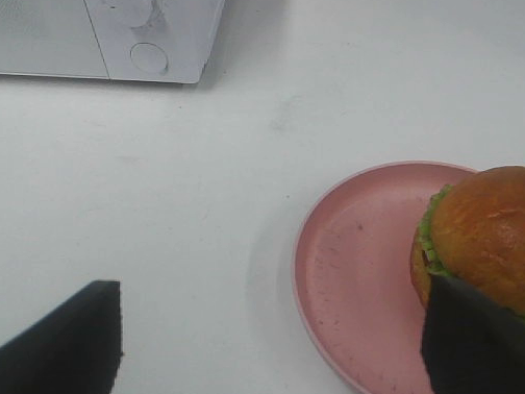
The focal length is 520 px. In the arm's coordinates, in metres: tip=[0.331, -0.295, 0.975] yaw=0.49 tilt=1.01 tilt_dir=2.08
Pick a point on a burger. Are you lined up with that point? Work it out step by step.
Burger: at (516, 238)
Spot straight below the gripper: below the picture
Gap right in the picture: about 0.144 m
Gap up in the picture: about 0.110 m
Picture right, in the arm's axes = (cos(yaw), sin(yaw)) = (cos(0.49), sin(0.49)) = (0.882, 0.471)
Picture up, in the arm's axes = (-sin(yaw), cos(yaw)) = (-0.471, 0.882)
Move = gap right * picture right + gap up * picture up = 0.144 * (0.882, 0.471) + 0.110 * (-0.471, 0.882) = (0.075, 0.165) m
Goal = tip + move = (0.331, -0.295) + (0.075, 0.165) = (0.406, -0.130) m
Distance to move = sqrt(0.075^2 + 0.165^2) = 0.181 m
Lined up (within 0.02 m)? 0.181 >= 0.02, so no
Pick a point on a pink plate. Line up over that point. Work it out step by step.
Pink plate: at (356, 284)
Spot straight below the gripper: below the picture
Gap right in the picture: about 0.066 m
Gap up in the picture: about 0.127 m
Picture right, in the arm's axes = (cos(yaw), sin(yaw)) = (cos(0.49), sin(0.49)) = (0.882, 0.471)
Picture up, in the arm's axes = (-sin(yaw), cos(yaw)) = (-0.471, 0.882)
Move = gap right * picture right + gap up * picture up = 0.066 * (0.882, 0.471) + 0.127 * (-0.471, 0.882) = (-0.002, 0.143) m
Goal = tip + move = (0.331, -0.295) + (-0.002, 0.143) = (0.329, -0.152) m
Distance to move = sqrt((-0.002)^2 + 0.143^2) = 0.143 m
Lined up before moving (within 0.02 m)? 0.143 >= 0.02, so no
